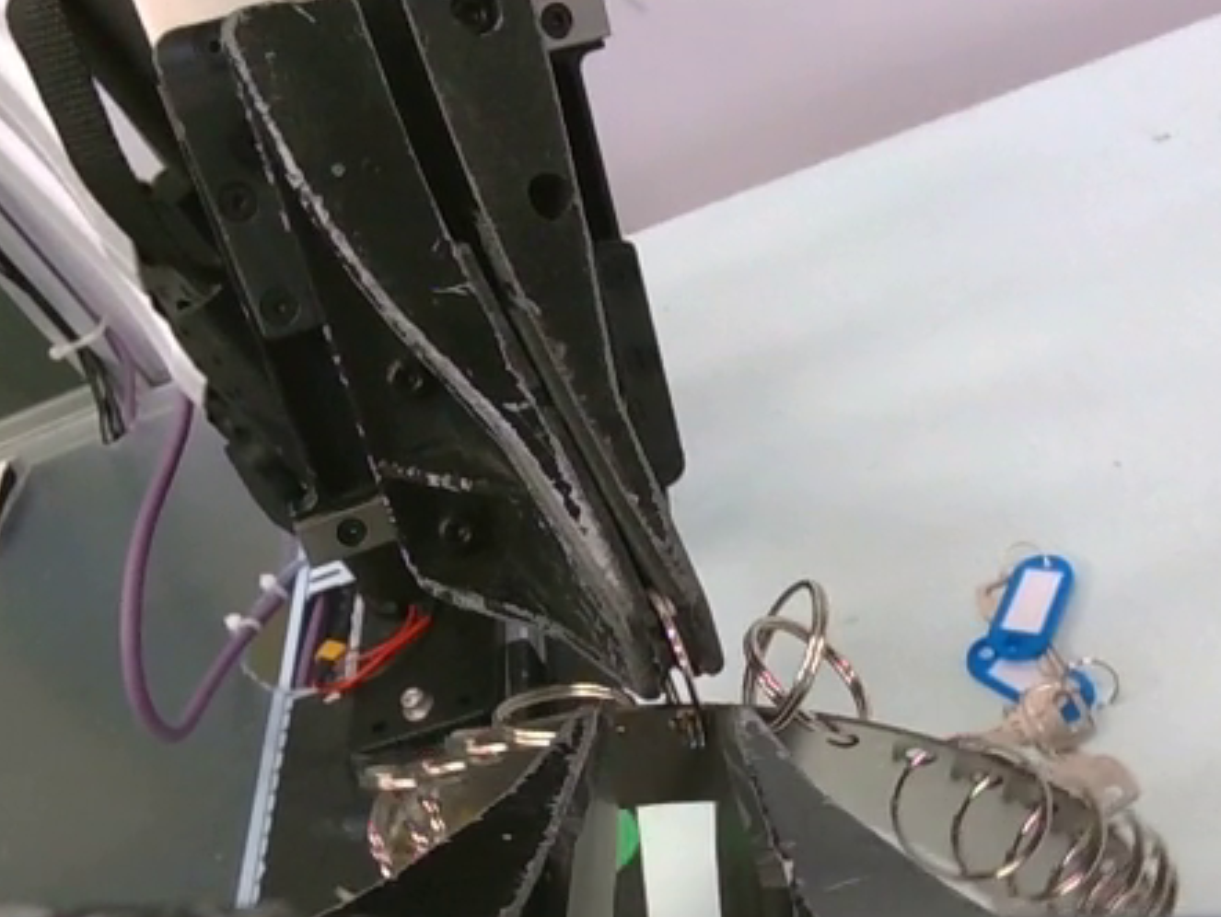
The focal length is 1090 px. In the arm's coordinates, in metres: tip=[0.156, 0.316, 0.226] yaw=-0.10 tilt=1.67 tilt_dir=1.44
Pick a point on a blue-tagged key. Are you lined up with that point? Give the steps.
Blue-tagged key: at (1037, 592)
Where the gripper would land if lowered vertically: (664, 727)
Offset right in the image ~ 0.078 m
Offset up in the image ~ 0.191 m
Image right, in the arm's axes = (cos(yaw), sin(yaw)) = (cos(-0.10), sin(-0.10)) = (0.995, -0.100)
Image up, in the arm's axes = (-sin(yaw), cos(yaw)) = (0.100, 0.995)
Move = offset right * image right + offset up * image up = 0.078 * (0.995, -0.100) + 0.191 * (0.100, 0.995) = (0.097, 0.182) m
Goal = tip + move = (0.156, 0.316) + (0.097, 0.182) = (0.253, 0.498) m
Length of the move = sqrt(0.097**2 + 0.182**2) = 0.206 m
Lined up (within 0.02 m)? 0.206 >= 0.02, so no
